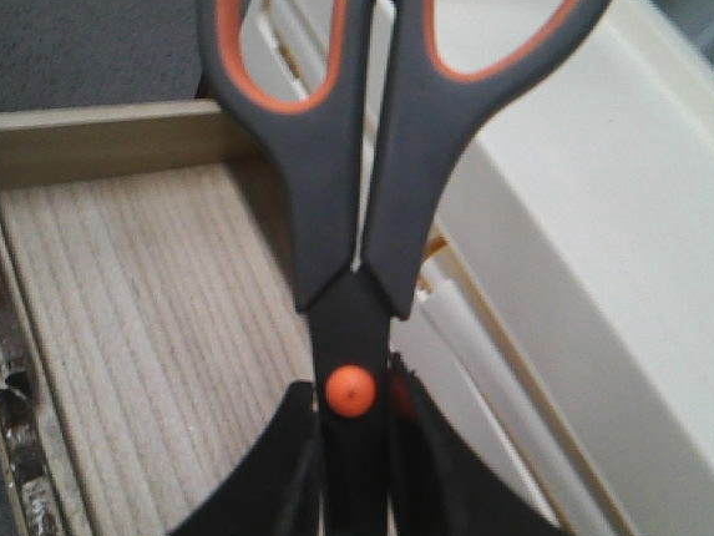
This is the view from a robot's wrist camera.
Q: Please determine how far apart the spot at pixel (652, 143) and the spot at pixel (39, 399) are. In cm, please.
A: 27.6 centimetres
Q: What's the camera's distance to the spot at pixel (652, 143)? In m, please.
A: 0.275 metres
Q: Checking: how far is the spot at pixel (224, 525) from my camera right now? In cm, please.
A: 7.0 centimetres
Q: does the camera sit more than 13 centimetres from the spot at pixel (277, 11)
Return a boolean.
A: True
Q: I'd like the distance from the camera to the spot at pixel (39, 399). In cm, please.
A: 23.6 centimetres
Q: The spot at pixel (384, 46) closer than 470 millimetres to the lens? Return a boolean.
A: True
